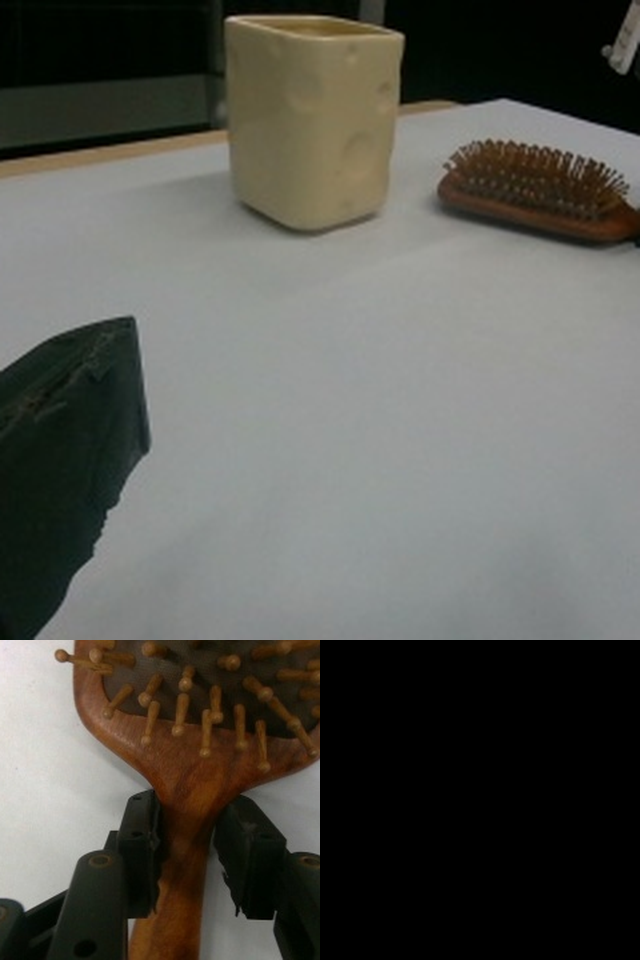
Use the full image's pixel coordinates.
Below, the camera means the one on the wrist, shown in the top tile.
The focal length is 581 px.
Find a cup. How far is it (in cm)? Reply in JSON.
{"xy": [313, 121], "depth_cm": 31.2}
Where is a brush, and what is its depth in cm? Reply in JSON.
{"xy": [537, 187], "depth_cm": 37.5}
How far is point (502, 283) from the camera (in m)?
0.326
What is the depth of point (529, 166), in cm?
38.9
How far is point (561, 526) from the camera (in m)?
0.189
